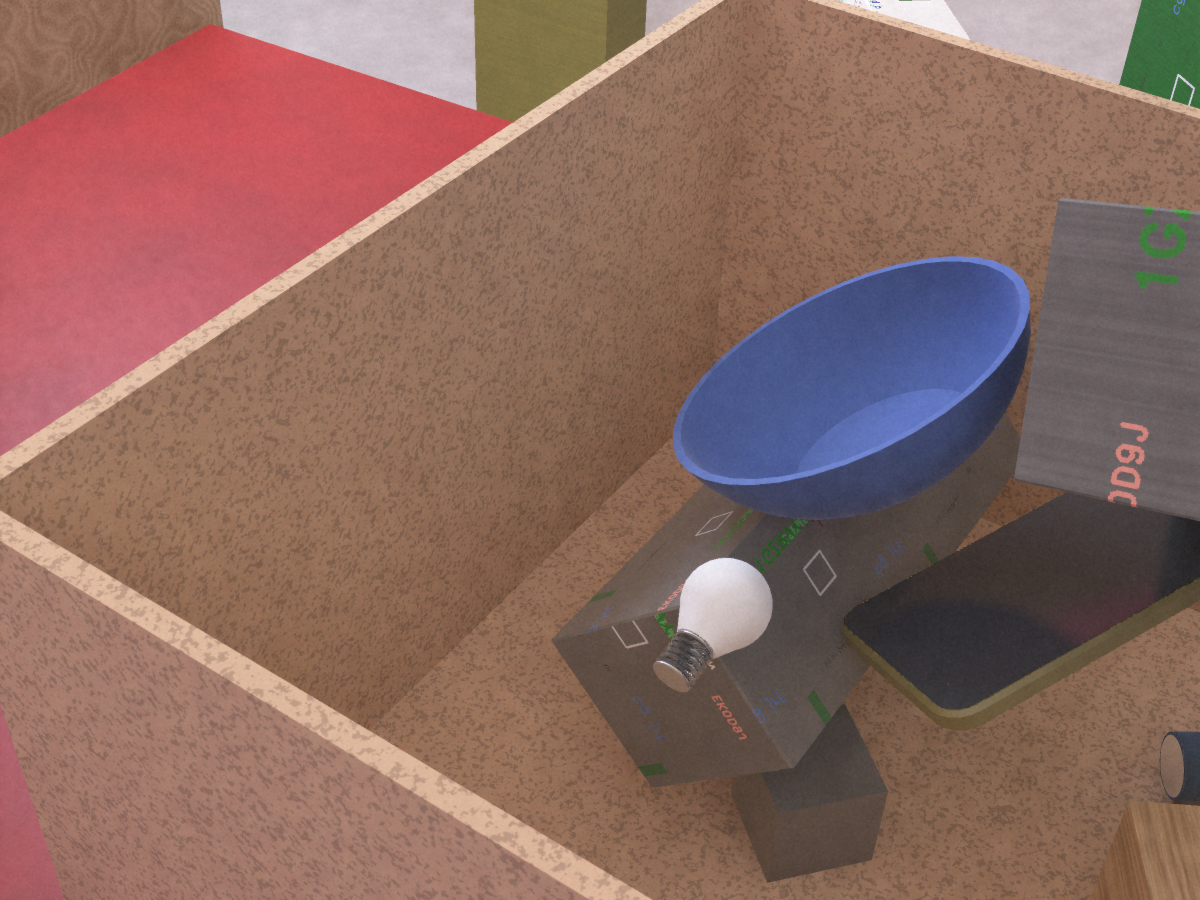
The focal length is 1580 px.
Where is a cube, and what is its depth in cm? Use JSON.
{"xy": [815, 805], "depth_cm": 54.6}
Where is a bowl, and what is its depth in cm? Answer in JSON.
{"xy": [861, 390], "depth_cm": 57.4}
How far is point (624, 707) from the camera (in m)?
0.551
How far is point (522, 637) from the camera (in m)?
0.657
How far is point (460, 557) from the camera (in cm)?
62.5
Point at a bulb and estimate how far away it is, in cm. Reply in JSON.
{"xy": [714, 619], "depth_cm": 48.1}
